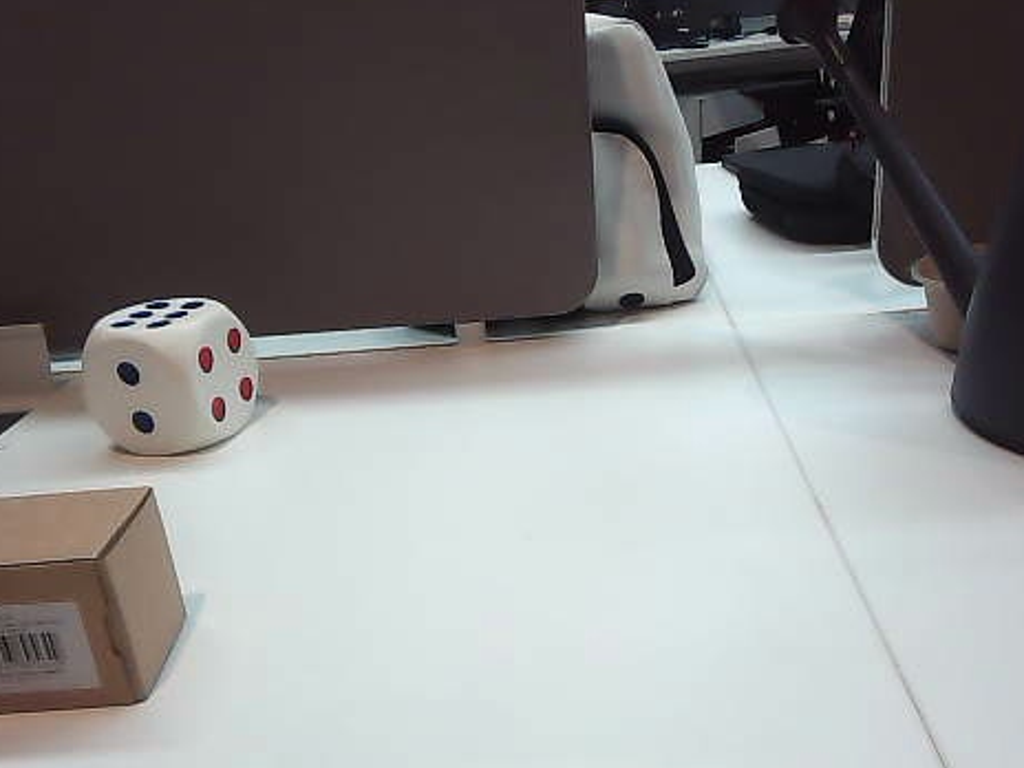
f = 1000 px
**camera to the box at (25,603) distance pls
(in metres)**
About 0.387 m

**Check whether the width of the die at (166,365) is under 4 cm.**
No

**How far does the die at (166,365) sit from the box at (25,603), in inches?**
About 9.8 in

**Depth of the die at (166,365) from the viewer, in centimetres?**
About 60.7 cm

